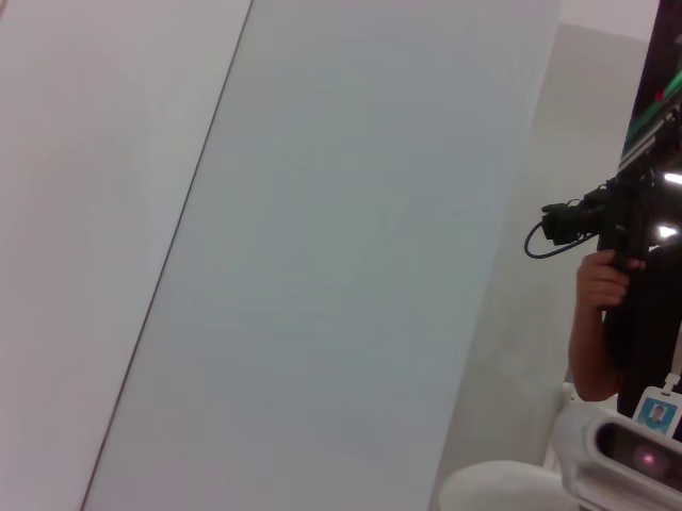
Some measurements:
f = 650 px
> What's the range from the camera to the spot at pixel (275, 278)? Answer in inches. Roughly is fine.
30 inches
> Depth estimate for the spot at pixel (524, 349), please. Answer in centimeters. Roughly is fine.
138 centimeters
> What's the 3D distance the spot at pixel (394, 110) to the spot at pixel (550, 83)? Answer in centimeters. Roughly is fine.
88 centimeters
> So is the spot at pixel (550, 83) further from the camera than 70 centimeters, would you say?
yes
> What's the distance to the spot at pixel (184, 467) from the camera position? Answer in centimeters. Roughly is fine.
74 centimeters
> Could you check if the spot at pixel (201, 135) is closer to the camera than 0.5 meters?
no
